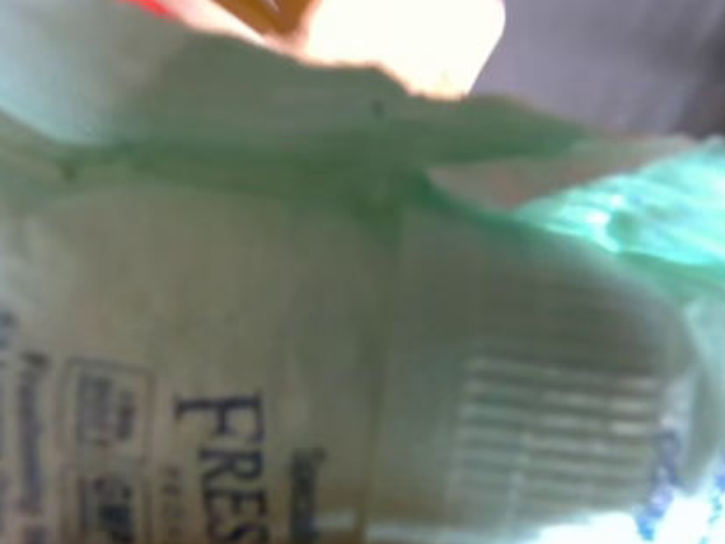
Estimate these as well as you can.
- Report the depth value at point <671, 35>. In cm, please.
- 16.3 cm
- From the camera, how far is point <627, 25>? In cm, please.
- 16.2 cm
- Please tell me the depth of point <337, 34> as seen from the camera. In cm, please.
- 13.9 cm
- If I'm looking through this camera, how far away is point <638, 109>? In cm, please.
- 16.8 cm
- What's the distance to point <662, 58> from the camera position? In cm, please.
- 16.5 cm
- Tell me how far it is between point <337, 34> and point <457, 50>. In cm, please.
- 3.8 cm
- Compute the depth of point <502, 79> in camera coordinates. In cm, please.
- 16.5 cm
